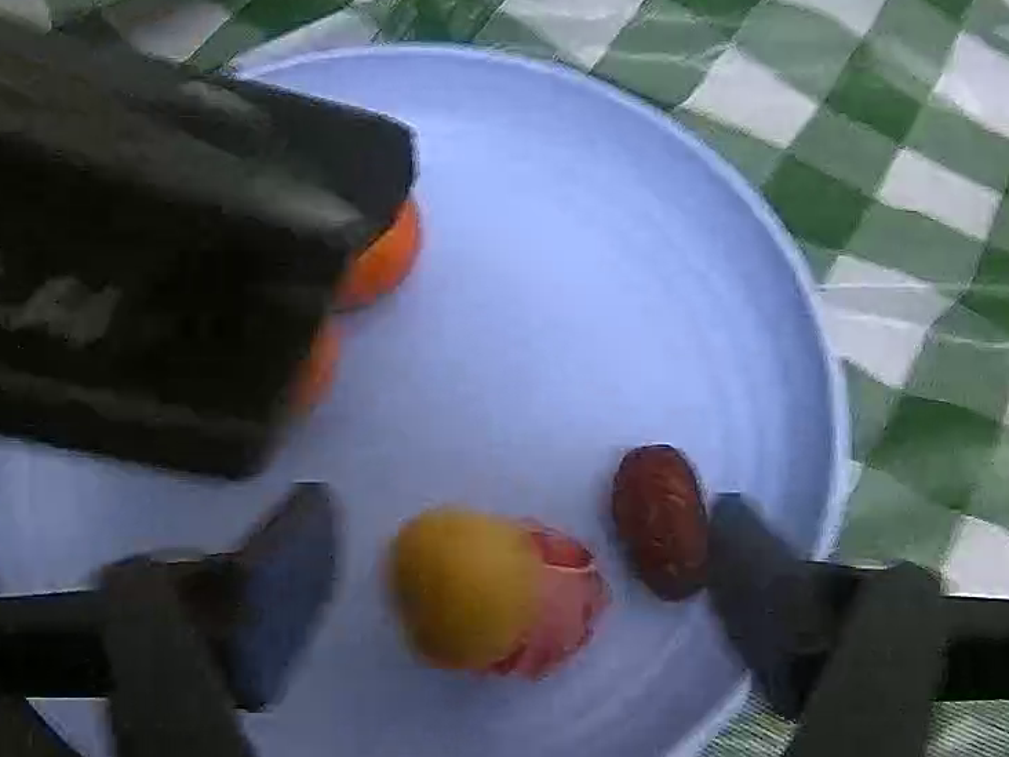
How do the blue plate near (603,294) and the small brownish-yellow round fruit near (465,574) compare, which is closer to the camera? the small brownish-yellow round fruit
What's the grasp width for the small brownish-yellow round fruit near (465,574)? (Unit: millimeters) 28mm
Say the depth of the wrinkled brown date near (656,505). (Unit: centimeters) 20.8cm
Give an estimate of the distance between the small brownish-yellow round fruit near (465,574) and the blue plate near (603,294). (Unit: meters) 0.089m
